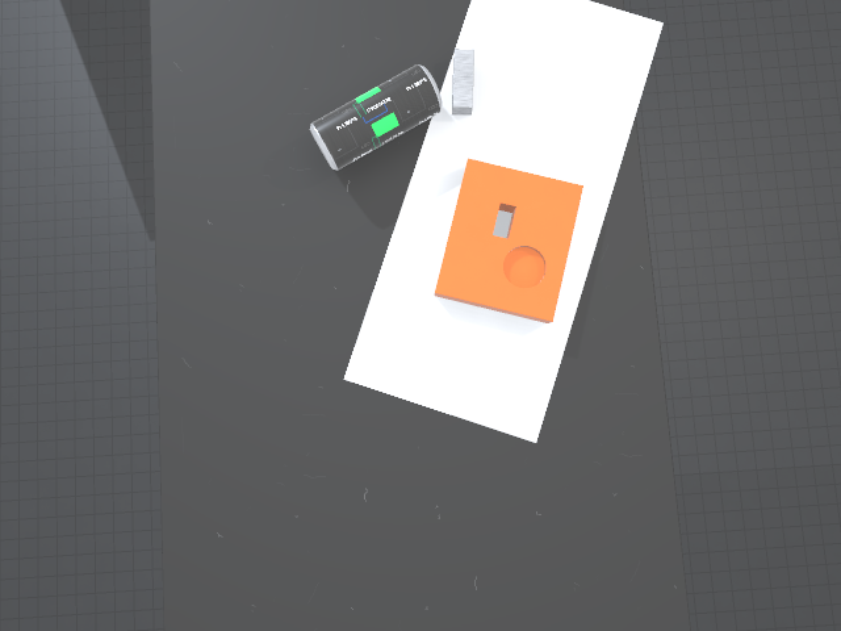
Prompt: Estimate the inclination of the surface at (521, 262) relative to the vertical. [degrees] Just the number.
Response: 90

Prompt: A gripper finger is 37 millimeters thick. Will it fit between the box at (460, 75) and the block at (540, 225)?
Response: Yes.

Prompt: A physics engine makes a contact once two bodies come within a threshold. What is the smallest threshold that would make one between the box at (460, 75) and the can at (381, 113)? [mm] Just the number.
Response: 12

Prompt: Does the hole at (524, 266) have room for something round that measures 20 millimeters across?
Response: Yes.

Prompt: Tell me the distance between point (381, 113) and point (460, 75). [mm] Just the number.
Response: 105

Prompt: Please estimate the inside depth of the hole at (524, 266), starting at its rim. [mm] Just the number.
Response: 6

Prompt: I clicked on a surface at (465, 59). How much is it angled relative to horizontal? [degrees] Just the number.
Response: 0

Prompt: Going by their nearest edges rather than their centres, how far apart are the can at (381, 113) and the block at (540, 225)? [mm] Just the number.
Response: 59

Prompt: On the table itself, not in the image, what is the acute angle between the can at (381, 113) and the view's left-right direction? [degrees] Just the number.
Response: 30

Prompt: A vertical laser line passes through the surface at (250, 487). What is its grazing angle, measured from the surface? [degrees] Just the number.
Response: 90

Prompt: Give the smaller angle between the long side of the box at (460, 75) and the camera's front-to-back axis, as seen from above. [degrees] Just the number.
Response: 6

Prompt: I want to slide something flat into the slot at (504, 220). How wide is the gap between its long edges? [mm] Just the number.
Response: 17

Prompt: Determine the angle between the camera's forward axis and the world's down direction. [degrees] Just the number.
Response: 5

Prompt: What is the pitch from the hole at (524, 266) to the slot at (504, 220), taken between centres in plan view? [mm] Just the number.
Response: 52

